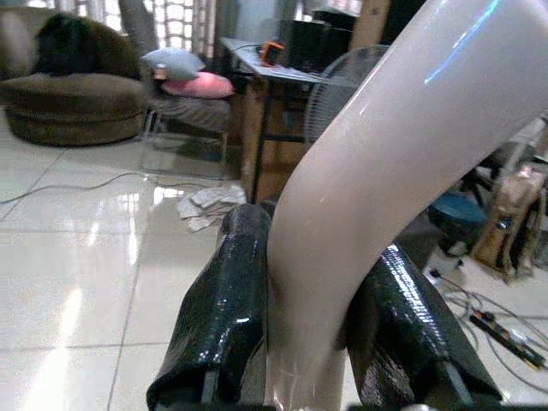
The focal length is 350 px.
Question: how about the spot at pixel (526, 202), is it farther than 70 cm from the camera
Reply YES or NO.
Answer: YES

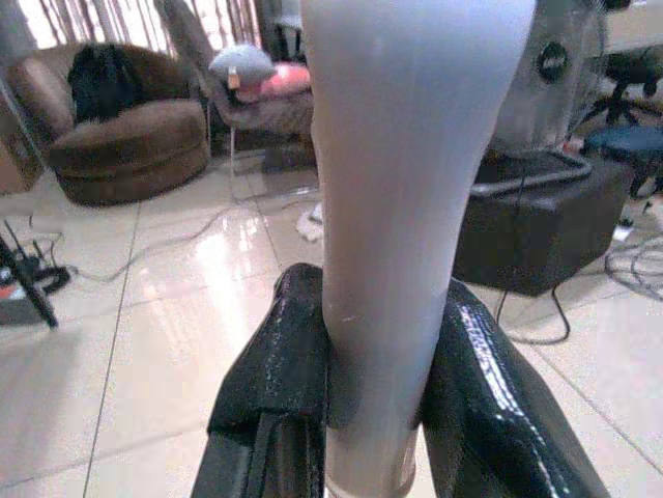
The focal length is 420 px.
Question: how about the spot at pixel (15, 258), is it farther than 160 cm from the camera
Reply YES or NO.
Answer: NO

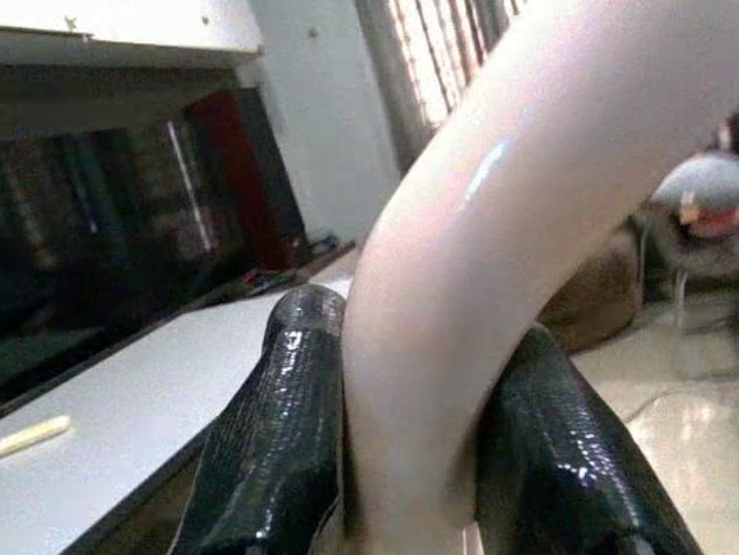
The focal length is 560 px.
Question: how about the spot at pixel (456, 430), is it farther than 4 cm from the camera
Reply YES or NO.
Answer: YES

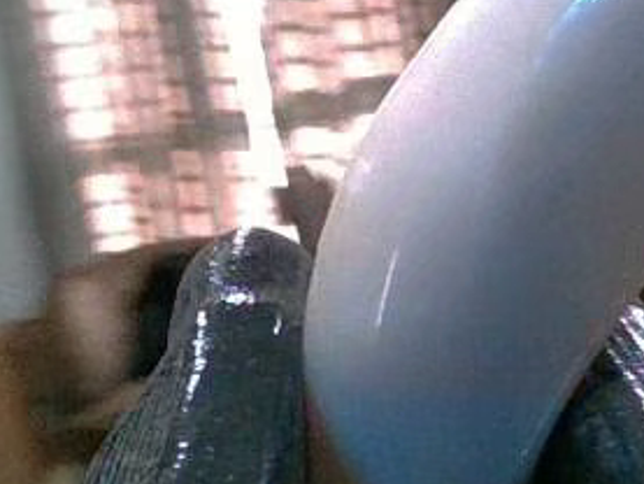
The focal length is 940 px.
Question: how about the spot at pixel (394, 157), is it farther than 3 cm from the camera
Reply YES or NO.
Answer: YES

